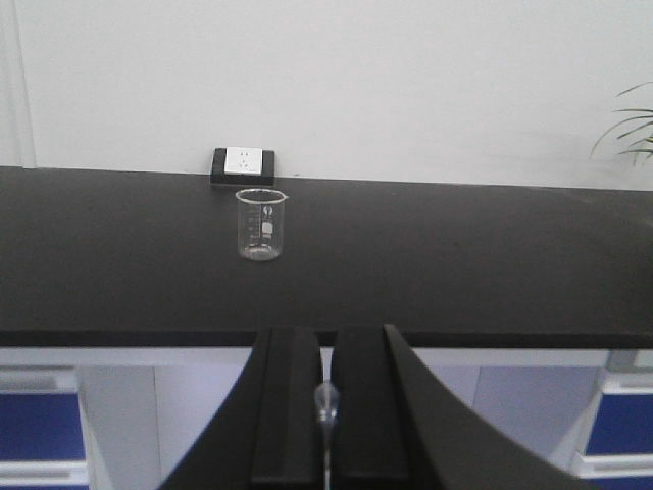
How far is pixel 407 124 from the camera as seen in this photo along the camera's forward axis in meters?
1.264

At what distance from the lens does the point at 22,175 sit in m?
1.173

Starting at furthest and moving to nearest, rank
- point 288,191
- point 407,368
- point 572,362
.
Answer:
point 288,191 → point 572,362 → point 407,368

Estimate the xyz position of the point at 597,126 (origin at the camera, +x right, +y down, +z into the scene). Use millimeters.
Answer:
(695, -266, 1301)

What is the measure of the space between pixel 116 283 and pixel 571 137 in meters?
1.152

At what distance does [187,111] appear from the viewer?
1.218 m

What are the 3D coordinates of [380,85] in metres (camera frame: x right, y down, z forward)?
(0.132, -0.351, 1.224)

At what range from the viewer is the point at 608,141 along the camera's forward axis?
51.90 inches

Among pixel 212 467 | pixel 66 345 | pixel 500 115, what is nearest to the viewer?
pixel 212 467

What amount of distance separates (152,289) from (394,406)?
622mm

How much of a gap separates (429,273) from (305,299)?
0.696ft

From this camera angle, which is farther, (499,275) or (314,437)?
(499,275)

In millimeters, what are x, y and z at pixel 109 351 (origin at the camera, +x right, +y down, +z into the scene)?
(-247, 140, 582)

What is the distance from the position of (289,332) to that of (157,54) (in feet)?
3.921

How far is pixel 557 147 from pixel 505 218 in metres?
0.400

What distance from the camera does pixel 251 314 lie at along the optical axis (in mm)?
616

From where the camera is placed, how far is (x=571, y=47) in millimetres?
1224

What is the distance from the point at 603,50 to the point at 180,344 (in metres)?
1.205

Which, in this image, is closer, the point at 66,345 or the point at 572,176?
the point at 66,345

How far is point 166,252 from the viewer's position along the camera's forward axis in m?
0.783

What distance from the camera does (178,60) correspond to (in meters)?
1.175

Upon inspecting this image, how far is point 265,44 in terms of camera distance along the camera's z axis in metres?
1.174
